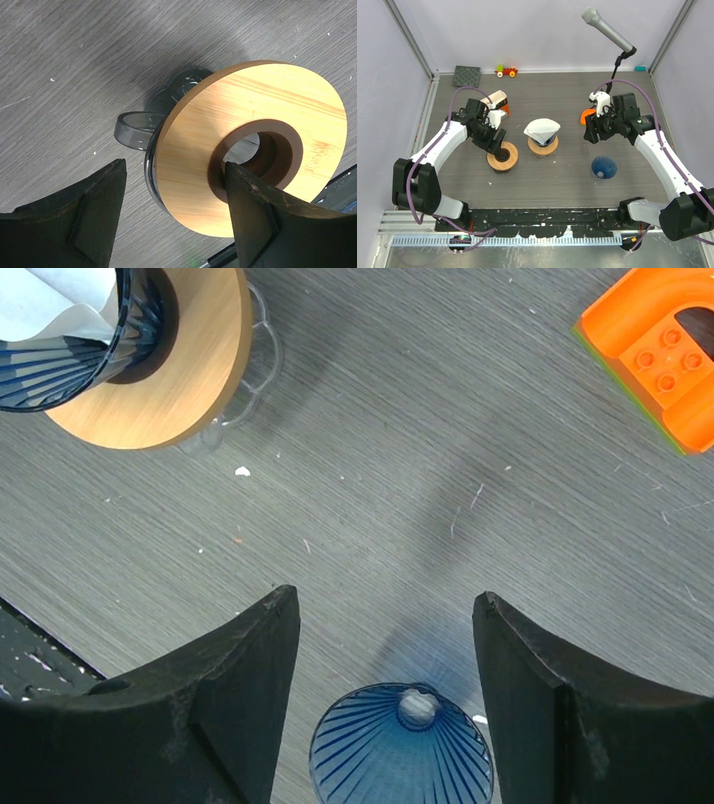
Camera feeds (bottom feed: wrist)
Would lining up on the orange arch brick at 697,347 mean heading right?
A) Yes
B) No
A) Yes
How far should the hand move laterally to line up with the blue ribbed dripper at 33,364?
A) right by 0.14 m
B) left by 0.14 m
B) left by 0.14 m
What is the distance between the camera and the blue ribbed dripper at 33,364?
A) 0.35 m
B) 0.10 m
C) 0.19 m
C) 0.19 m
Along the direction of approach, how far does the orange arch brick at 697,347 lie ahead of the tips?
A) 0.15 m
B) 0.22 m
A) 0.15 m
